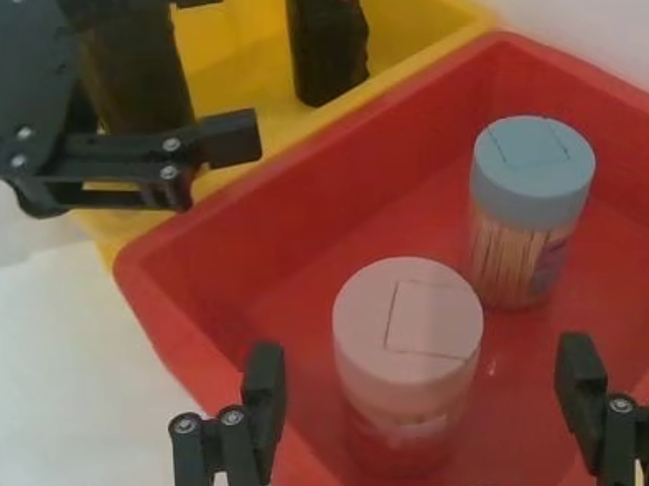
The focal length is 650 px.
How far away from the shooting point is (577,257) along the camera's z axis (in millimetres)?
309

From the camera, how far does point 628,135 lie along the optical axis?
0.975ft

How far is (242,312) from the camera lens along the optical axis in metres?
0.304

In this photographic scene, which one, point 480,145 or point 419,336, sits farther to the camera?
point 480,145

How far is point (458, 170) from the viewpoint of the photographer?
0.353 metres

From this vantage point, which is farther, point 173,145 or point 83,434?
point 83,434

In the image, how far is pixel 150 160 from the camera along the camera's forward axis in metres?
0.186

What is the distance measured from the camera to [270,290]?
31.0 centimetres

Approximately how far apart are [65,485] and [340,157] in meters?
0.174

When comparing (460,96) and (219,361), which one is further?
(460,96)

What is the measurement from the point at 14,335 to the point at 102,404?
0.196 feet

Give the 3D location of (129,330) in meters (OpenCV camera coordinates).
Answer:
(-0.088, 0.040, 0.308)

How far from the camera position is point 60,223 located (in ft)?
1.146

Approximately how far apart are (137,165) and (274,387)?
0.253ft

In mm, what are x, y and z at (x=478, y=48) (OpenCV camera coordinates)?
(79, -100, 322)

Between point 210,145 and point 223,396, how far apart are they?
7.8cm

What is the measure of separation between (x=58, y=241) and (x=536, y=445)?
24.9 centimetres

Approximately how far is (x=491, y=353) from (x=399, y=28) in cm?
20.7

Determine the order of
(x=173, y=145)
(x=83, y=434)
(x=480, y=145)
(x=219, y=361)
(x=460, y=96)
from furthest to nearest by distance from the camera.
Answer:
(x=460, y=96), (x=83, y=434), (x=480, y=145), (x=219, y=361), (x=173, y=145)

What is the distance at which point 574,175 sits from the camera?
0.240m

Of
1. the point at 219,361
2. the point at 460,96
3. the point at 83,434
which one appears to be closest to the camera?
the point at 219,361

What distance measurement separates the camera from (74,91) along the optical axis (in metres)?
0.191

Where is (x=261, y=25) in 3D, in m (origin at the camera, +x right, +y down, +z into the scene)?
(-0.042, -0.146, 0.434)
